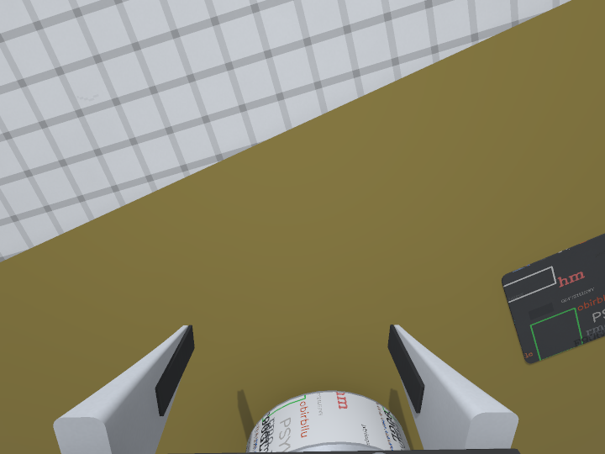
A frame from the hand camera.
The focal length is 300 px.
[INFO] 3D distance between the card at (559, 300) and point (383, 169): 106 mm
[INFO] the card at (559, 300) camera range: 141 mm
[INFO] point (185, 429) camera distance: 158 mm
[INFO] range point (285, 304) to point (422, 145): 89 mm
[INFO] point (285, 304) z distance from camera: 138 mm
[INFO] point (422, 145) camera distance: 120 mm
